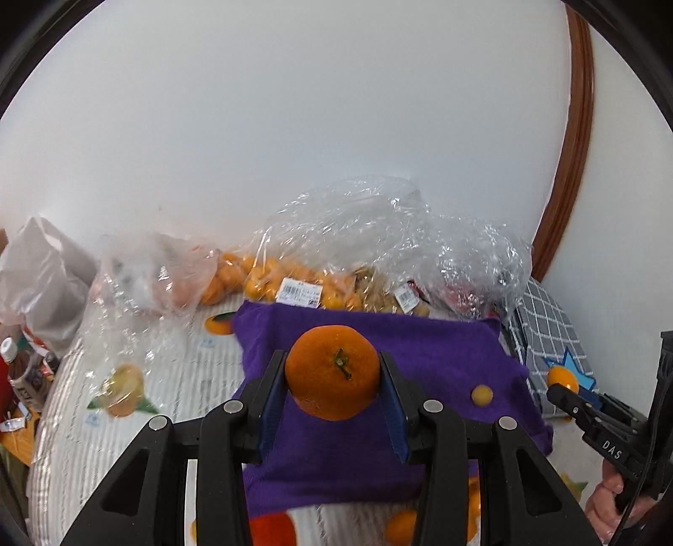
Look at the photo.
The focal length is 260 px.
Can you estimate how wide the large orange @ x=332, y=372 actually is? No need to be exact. 39mm.
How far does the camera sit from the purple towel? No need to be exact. 187mm.
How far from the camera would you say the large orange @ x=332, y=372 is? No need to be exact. 98mm.
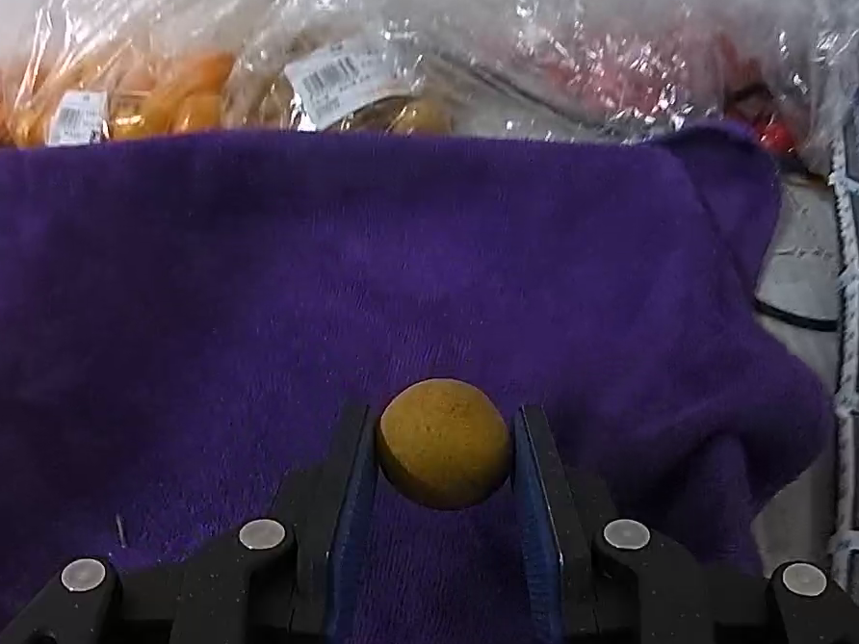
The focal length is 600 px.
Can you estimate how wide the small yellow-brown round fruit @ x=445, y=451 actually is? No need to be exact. 25mm.
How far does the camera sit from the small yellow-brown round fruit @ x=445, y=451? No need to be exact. 102mm.
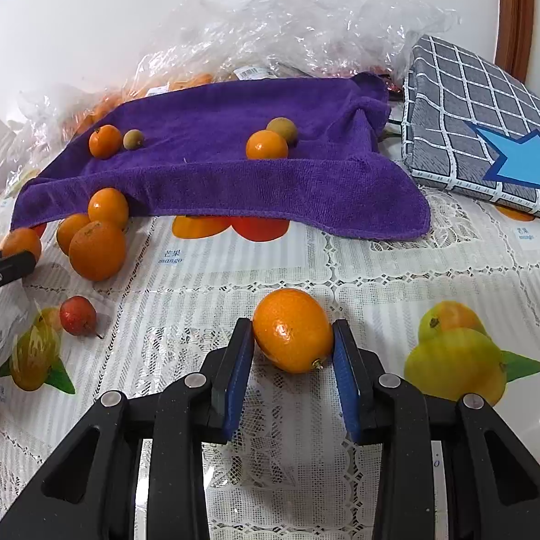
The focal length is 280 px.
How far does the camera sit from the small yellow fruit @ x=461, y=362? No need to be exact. 109mm.
